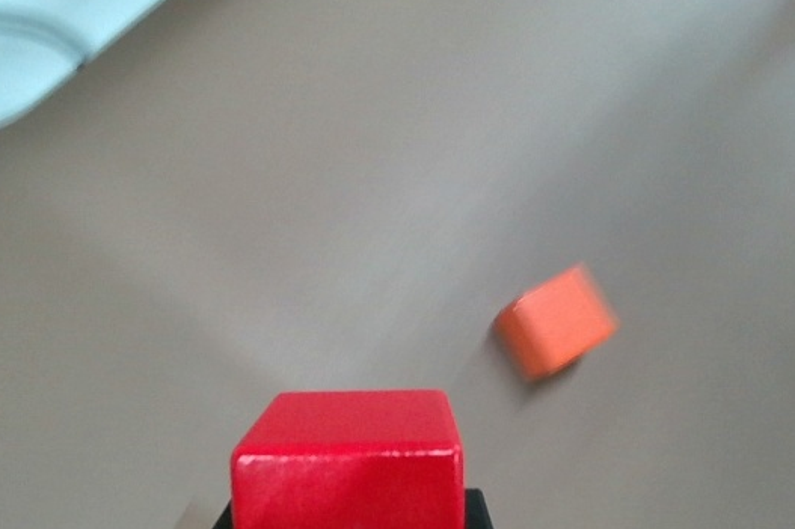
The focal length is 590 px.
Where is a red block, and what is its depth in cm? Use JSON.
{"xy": [349, 480], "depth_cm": 12.5}
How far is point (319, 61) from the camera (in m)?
0.45
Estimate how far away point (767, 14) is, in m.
0.53
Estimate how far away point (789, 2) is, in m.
0.54
